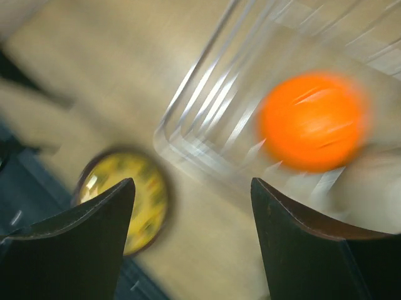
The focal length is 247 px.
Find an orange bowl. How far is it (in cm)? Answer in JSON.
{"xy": [313, 122], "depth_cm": 23.9}
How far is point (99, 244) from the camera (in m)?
0.097
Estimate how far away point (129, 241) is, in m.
0.349
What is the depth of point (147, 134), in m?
0.368
